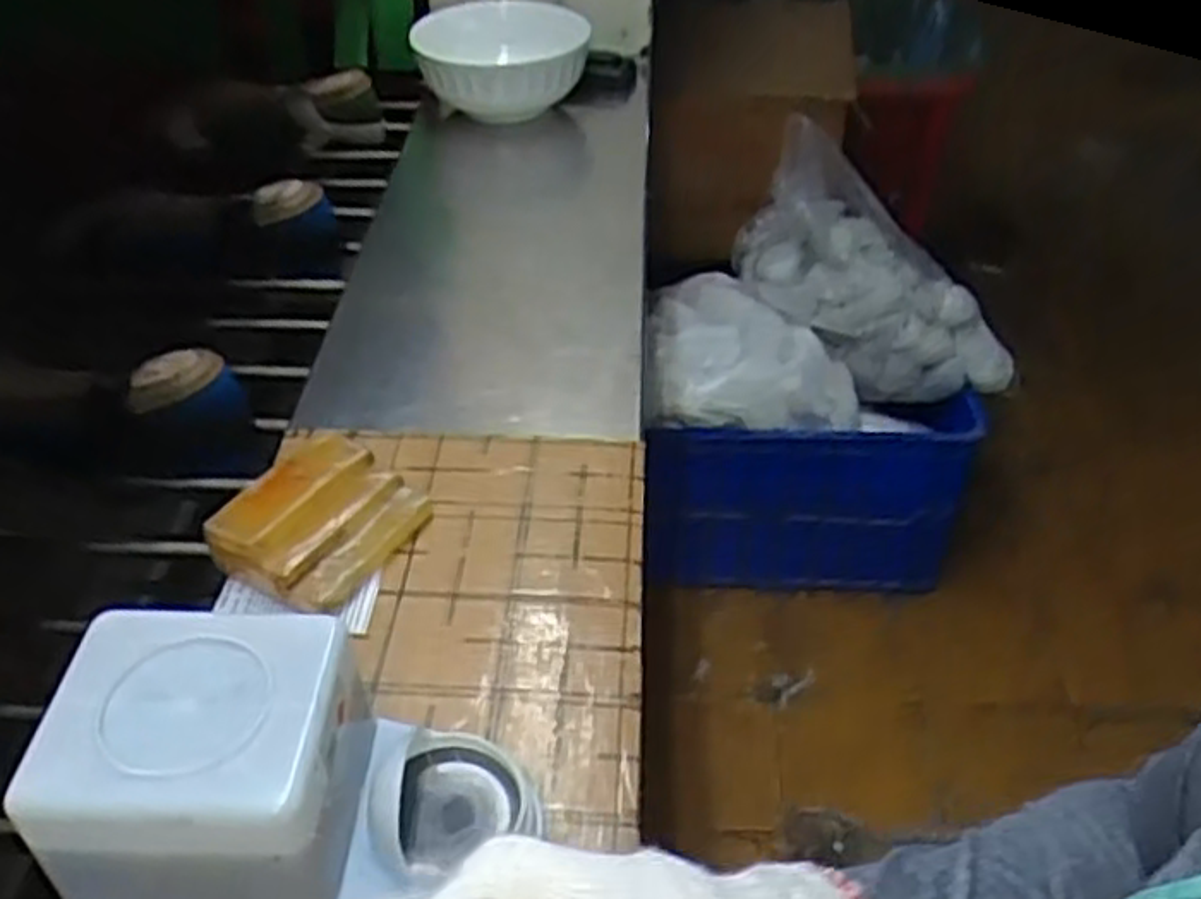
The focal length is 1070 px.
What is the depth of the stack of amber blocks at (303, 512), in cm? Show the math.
Edges: (364, 446), (232, 578)
Real size ≈ 10.5 cm
Size in the image = √((364 - 232)² + (578 - 446)²) = 187 px
Depth = focal length · real size / size in the image = 1070 · 10.5 / 187 = 60.1 cm
